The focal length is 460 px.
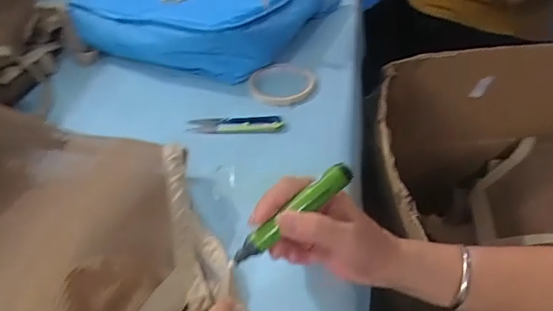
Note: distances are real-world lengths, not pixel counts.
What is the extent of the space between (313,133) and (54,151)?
301 millimetres

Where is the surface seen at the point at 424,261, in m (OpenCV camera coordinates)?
(0.123, 0.088, 0.388)

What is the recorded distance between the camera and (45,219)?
48.7 cm

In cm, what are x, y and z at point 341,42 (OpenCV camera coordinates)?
(10.6, -18.4, 74.9)

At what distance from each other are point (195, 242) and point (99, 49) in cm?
39.8

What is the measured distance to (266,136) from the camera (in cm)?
55.9

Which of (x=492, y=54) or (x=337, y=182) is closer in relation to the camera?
(x=337, y=182)

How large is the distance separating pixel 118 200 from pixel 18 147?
4.77 inches

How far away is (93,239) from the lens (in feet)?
1.667

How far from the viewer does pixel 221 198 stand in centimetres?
49.9

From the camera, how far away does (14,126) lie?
0.495 meters

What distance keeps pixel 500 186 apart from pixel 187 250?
0.617 metres

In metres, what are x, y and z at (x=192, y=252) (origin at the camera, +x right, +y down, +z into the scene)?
(-0.077, 0.089, 0.426)

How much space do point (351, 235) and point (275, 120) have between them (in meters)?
0.240

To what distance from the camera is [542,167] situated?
809 mm

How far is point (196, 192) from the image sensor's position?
0.499 metres

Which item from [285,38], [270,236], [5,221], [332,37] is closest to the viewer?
[270,236]

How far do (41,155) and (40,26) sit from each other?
0.305 meters

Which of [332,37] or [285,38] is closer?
[285,38]

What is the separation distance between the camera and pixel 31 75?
0.625 meters

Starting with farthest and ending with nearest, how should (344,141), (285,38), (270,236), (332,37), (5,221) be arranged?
(332,37) > (285,38) > (344,141) > (5,221) > (270,236)

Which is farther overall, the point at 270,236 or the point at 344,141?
the point at 344,141

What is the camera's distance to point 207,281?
418 mm
